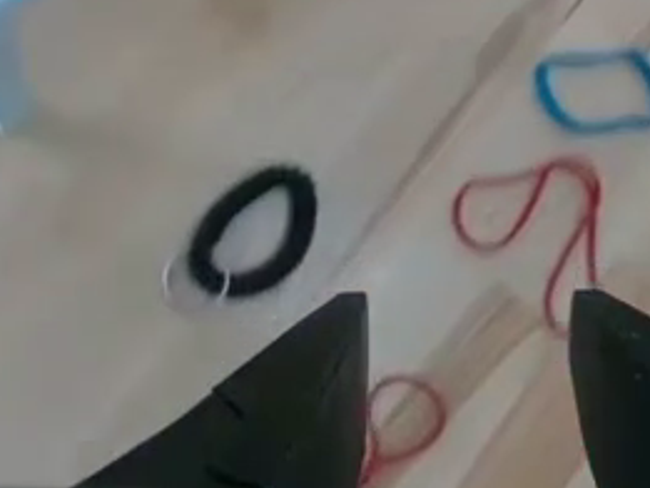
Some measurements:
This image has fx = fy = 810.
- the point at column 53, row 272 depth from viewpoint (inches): 12
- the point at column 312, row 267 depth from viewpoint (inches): 13
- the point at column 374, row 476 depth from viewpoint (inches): 13
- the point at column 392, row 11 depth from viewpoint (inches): 13
